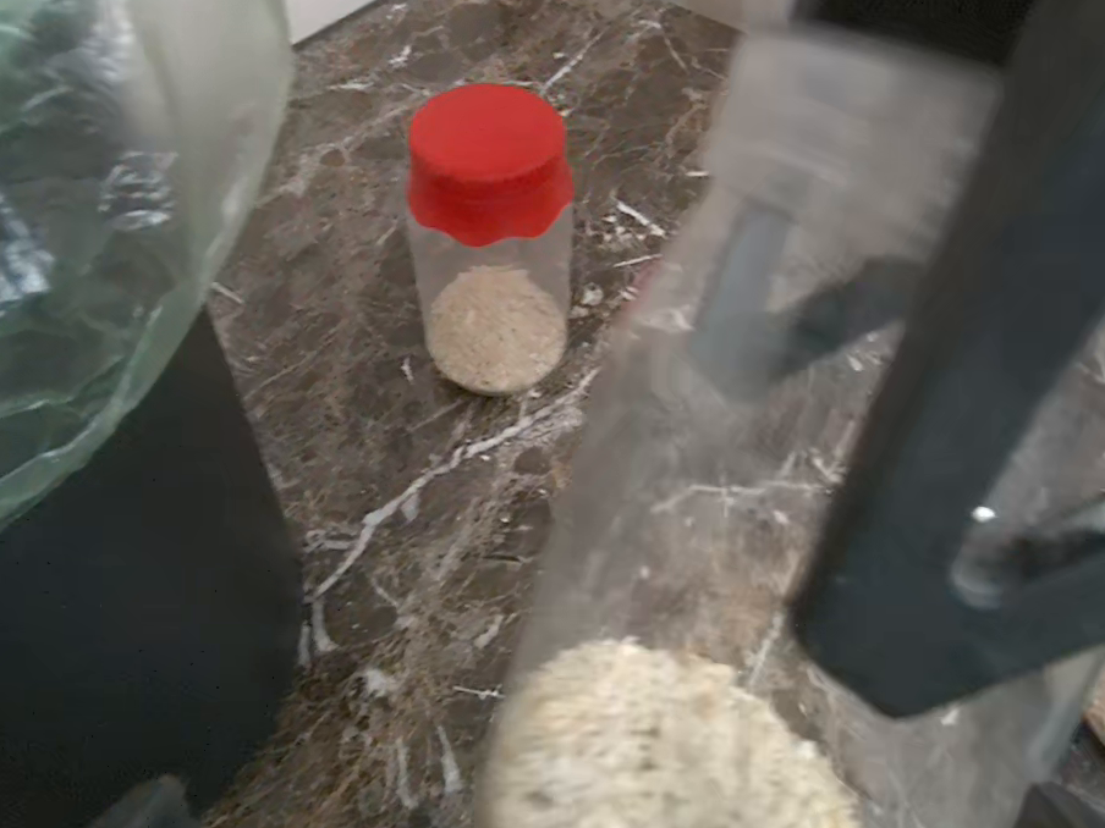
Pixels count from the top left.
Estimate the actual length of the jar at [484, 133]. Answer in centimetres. Estimated 14 cm.
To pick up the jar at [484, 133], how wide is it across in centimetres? Somewhere near 7 cm.
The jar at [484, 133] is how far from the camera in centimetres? 33 cm or so.
